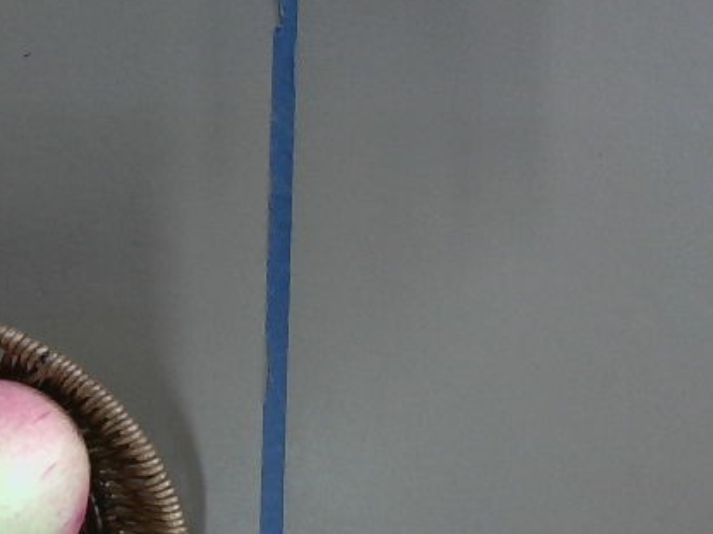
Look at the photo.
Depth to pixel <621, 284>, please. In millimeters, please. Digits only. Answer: 352
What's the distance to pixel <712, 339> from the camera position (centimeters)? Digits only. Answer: 36
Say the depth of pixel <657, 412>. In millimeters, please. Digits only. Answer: 355
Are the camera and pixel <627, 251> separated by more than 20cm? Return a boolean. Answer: True
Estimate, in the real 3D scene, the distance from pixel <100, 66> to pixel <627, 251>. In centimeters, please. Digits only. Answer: 24
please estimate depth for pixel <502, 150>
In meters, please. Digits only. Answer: 0.35
